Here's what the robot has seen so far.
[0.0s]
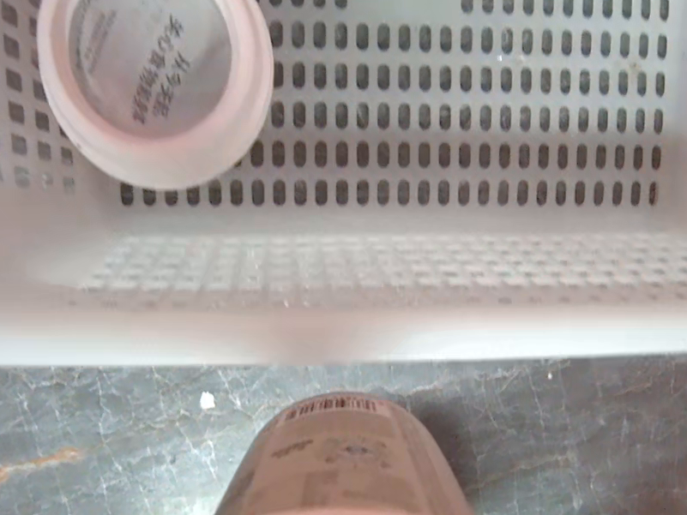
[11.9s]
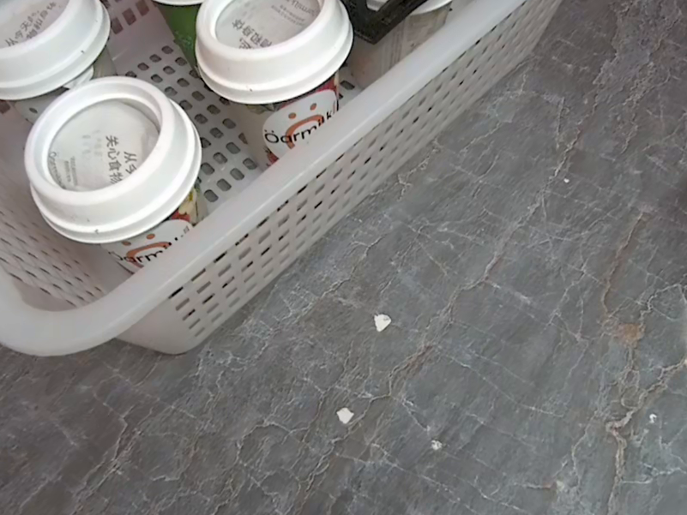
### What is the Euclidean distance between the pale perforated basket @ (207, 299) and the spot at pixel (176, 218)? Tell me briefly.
Around 3.7 cm, point to point.

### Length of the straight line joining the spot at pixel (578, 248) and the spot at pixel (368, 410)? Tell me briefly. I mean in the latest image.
approx 13.4 cm

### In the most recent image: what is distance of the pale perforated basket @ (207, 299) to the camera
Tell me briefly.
24.4 cm from the camera.

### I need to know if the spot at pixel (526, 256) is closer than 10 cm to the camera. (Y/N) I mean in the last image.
N

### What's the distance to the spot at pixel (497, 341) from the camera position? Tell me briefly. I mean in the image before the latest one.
About 17.4 cm.

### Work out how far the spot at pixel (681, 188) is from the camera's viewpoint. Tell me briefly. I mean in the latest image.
30.9 cm from the camera.

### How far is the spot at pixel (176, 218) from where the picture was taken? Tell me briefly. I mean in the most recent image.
I'd estimate 25.3 cm.

